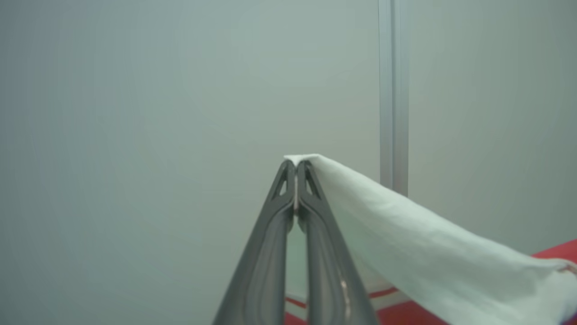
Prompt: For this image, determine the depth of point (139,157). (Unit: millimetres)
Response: 428

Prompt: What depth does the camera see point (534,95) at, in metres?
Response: 0.520

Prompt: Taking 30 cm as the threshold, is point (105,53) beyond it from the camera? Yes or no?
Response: Yes.

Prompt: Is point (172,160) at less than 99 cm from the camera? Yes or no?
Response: Yes.

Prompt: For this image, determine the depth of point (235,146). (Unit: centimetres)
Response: 44.8

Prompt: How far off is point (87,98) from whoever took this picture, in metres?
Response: 0.416

